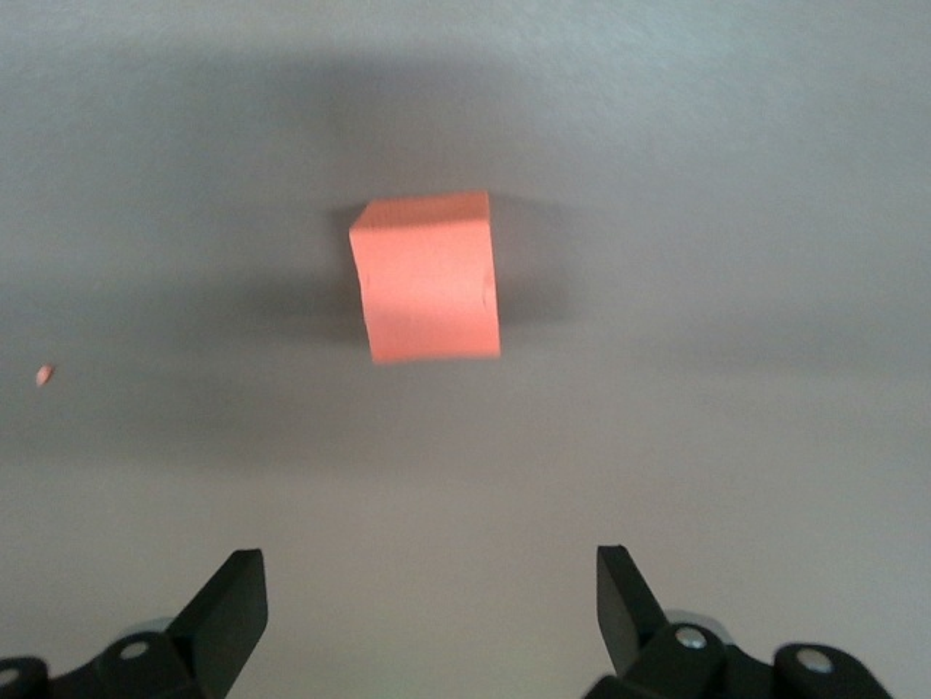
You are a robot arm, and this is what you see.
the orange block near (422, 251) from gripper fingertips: 13.1cm
